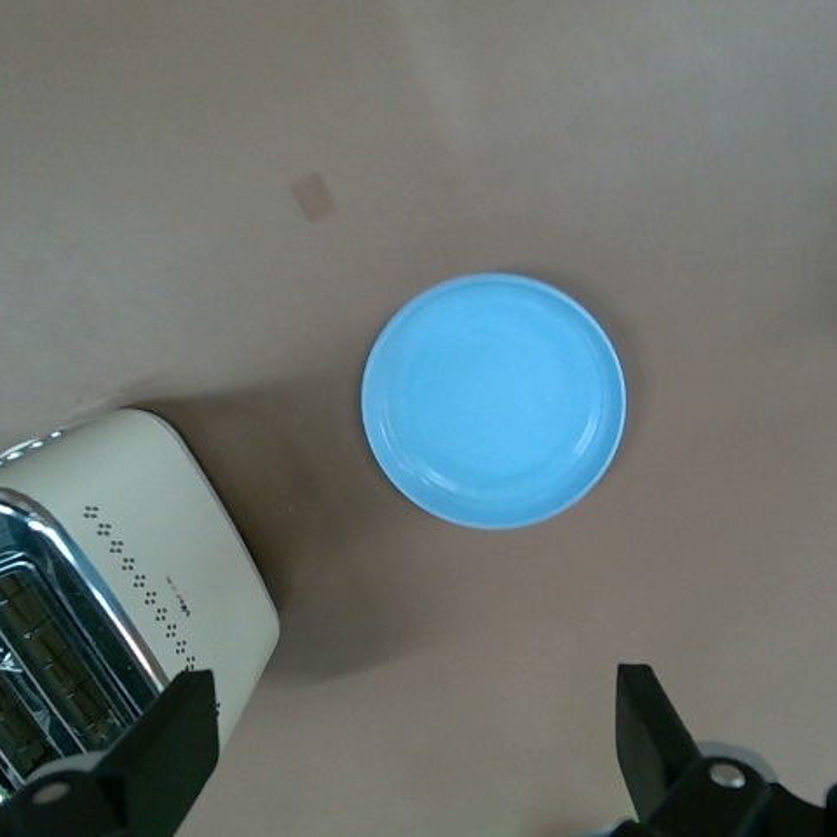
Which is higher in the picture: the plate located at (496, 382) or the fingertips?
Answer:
the plate located at (496, 382)
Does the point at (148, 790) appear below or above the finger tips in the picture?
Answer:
below
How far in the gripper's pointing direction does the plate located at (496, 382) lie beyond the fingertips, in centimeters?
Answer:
36.3
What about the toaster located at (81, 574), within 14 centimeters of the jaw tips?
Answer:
no
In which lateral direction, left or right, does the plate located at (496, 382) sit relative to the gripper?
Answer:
right
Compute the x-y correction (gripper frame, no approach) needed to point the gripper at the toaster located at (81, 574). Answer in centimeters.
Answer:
left: 21.2, then down: 4.4
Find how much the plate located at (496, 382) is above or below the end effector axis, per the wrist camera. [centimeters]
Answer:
up: 6.4
